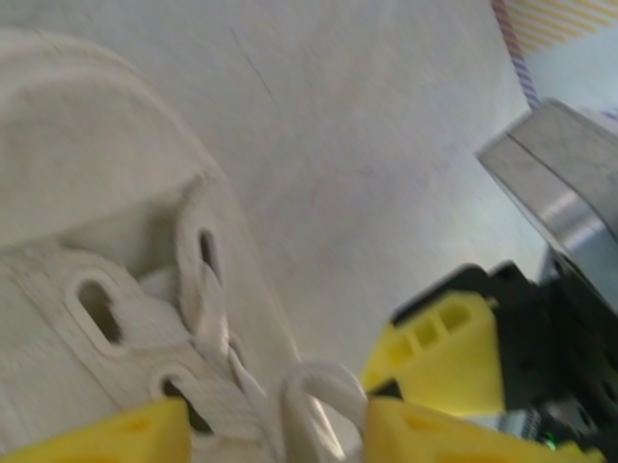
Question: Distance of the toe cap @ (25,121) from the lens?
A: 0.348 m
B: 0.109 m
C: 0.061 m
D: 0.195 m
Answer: B

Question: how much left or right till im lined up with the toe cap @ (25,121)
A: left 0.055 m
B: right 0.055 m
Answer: A

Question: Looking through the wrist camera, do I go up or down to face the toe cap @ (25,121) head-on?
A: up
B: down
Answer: A

